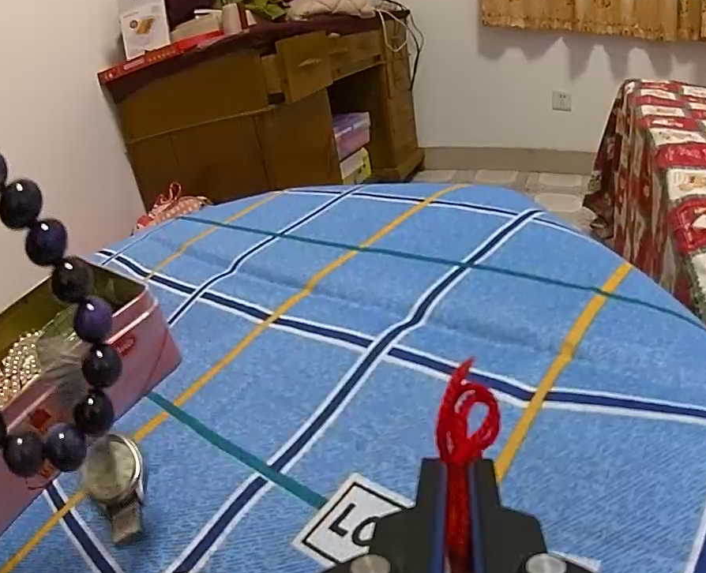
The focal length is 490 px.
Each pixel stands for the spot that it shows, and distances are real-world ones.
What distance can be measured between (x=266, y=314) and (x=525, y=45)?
6.702ft

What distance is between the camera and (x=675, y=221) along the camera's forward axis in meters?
0.360

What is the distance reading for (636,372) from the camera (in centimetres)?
16.3

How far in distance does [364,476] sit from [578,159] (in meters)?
2.197

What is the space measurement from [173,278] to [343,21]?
4.591ft

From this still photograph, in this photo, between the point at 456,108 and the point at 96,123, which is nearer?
the point at 96,123

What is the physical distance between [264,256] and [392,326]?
0.138 metres

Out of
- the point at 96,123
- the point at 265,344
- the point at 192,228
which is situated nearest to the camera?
the point at 265,344

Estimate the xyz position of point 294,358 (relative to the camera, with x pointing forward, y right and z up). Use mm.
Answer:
(240, -30, -35)

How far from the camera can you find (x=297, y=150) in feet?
4.347

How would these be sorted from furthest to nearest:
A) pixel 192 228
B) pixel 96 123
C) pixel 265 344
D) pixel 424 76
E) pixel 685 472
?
1. pixel 424 76
2. pixel 96 123
3. pixel 192 228
4. pixel 265 344
5. pixel 685 472

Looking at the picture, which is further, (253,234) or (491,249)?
(253,234)

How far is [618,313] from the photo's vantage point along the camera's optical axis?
199 mm

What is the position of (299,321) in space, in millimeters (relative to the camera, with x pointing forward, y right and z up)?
(267, -30, -19)

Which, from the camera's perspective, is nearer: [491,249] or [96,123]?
[491,249]

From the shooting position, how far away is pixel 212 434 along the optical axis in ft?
0.691

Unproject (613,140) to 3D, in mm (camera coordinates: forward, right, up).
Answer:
(1183, 706, 436)

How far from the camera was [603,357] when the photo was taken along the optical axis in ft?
0.581

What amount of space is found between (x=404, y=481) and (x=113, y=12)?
1.674 meters

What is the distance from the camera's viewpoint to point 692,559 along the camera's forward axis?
9.0cm

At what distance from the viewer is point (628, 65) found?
1683 millimetres

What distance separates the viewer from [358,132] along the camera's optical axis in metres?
1.713

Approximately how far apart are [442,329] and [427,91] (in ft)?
7.070
